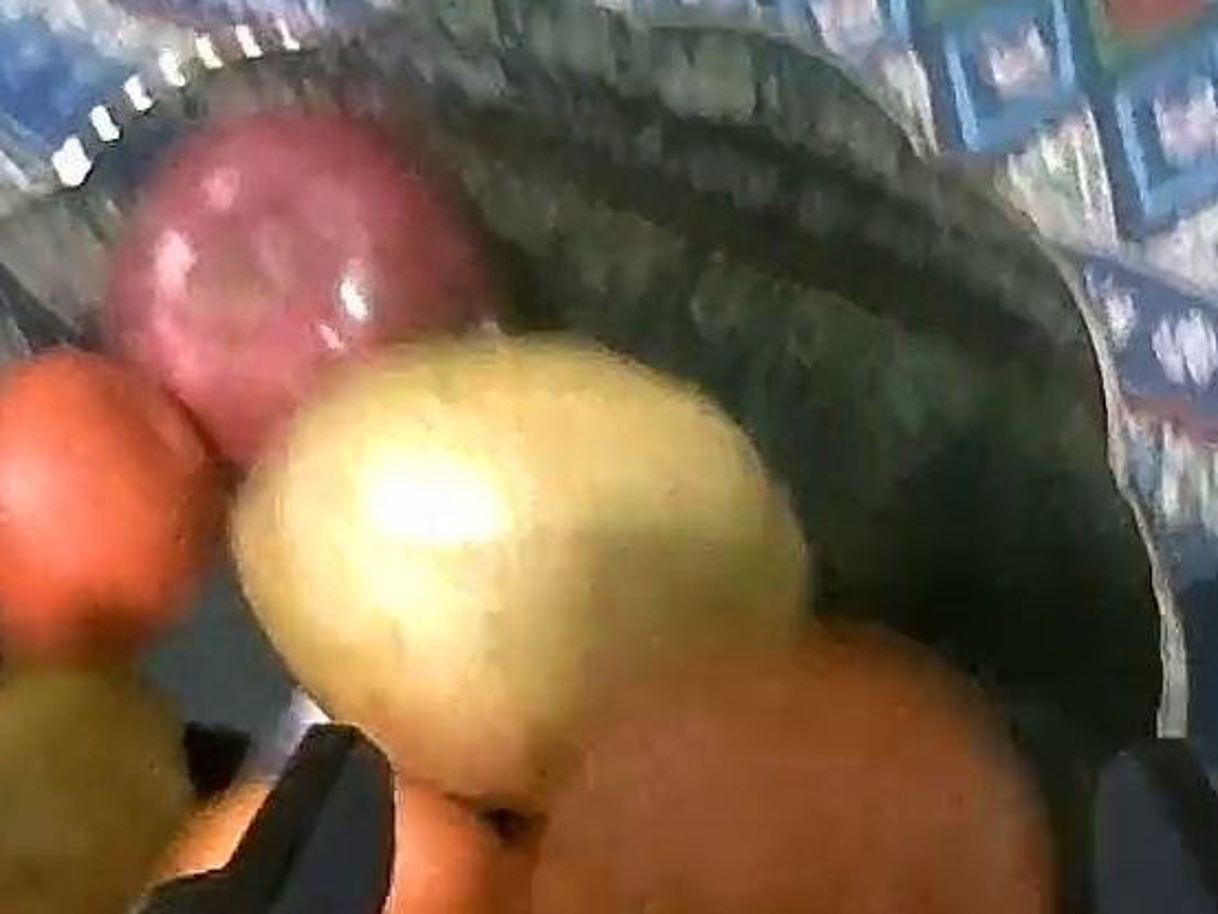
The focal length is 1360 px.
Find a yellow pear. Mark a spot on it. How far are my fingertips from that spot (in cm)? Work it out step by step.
Where the fingertips would meet: at (747, 792), depth ~ 12.9 cm
Yellow pear: at (531, 560), depth ~ 16.7 cm
Forward = object depth - fingertip depth = 16.7 - 12.9 = 3.8 cm
Right of the fingertips ~ -2.6 cm
Down from the fingertips ~ -1.9 cm
Straight-line distance = sqrt(forward**2 + right**2 + down**2) = sqrt(3.8**2 + (-2.6)**2 + (-1.9)**2) = 5.0 cm
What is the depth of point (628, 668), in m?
0.168
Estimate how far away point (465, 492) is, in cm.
16.7
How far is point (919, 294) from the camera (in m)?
0.238
